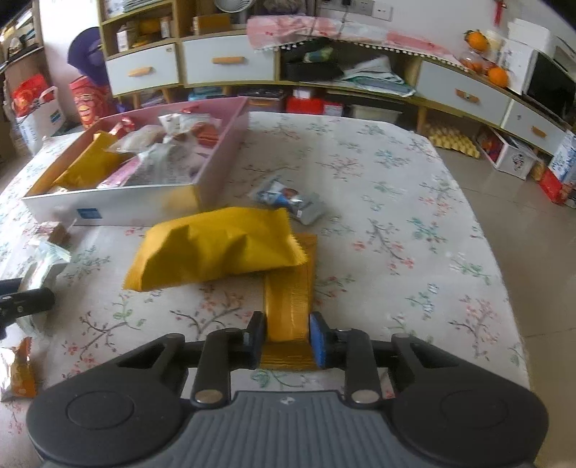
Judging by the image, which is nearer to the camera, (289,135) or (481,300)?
(481,300)

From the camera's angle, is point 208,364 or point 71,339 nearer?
point 208,364

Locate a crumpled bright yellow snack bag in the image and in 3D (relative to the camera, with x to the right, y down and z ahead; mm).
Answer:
[220,252], at (-42, -1, 158)

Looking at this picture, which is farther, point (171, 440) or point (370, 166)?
point (370, 166)

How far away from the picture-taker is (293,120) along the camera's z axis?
0.359 m

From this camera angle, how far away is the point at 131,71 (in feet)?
2.587

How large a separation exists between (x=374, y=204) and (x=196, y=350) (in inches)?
8.46

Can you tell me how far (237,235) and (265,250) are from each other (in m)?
0.020

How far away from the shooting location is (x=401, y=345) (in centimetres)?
8.2

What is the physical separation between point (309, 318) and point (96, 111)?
152.3cm

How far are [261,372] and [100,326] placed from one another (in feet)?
0.406

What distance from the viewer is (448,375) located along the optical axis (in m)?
0.058

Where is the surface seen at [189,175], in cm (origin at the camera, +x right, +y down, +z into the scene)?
(-8.2, -6.6, 20.4)

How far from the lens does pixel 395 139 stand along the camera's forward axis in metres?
0.345

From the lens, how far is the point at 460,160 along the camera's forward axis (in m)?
0.977

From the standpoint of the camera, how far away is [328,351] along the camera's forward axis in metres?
0.092

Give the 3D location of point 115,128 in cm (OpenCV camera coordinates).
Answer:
(-24.8, -17.9, 29.1)

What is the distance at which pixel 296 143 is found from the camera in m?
0.315

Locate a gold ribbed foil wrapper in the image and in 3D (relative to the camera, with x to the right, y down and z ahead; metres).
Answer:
(288,299), at (0.000, 0.023, 0.138)
